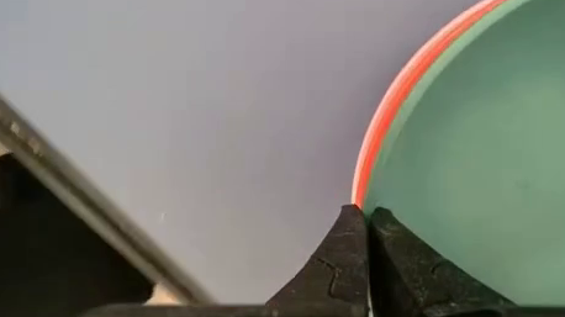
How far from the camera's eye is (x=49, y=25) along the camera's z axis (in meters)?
0.191

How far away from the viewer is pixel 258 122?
0.659 ft

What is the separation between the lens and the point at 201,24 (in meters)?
0.186

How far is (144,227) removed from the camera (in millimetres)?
225

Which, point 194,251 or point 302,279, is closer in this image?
point 302,279

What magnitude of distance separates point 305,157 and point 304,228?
0.042 m

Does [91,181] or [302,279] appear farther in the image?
[91,181]

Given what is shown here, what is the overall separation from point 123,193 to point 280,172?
0.083m

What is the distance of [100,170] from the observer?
21.5cm

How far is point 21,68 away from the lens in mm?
200

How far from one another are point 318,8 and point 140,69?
0.291 feet

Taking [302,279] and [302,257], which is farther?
[302,257]

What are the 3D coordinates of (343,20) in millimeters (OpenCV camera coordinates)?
(29, -64, 181)

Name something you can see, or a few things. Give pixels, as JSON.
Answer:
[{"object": "pink-red bowl", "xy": [378, 117]}]

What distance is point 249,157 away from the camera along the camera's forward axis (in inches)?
8.16

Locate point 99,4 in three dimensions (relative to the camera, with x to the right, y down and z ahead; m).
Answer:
(-0.081, -0.069, 0.186)

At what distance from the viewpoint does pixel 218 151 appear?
0.680 ft

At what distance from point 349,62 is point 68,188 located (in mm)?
159
